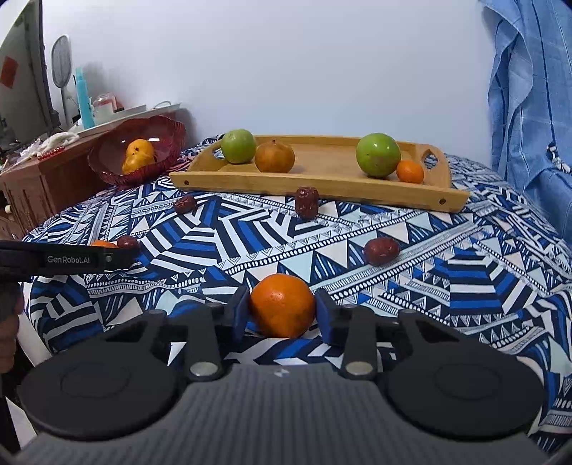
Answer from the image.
Along whichever side is longest, how long is the dark date seen at (x=306, y=199)? [m]
It's 0.032 meters long.
Do you know how wide the dark date seen at (x=306, y=199) is? [m]
About 0.023 meters across.
The small orange seen at (x=282, y=306) is how far from the camera? [m]
0.120 meters, roughly.
